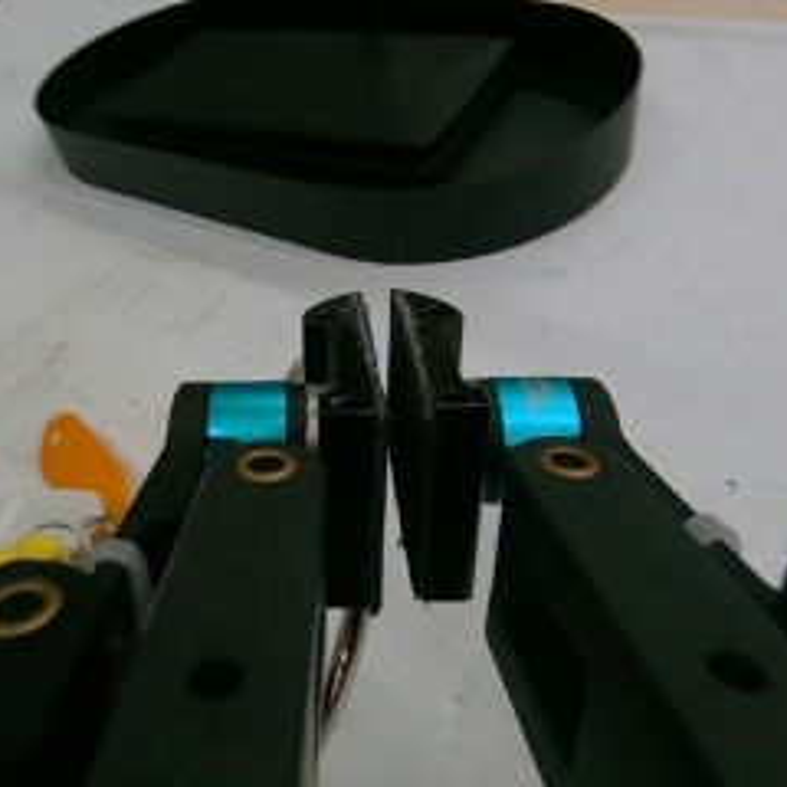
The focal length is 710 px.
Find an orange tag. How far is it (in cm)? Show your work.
Pixel: (80, 457)
Endpoints: (70, 486), (107, 444)
Size in pixels = √((107 - 70)² + (486 - 444)²) = 56 px
Actual size ≈ 1.6 cm
Depth = focal length × actual size / size in pixels = 710 × 1.6 / 56 = 20.3 cm
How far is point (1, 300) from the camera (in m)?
0.290
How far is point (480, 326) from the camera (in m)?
0.222
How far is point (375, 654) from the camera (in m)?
0.159
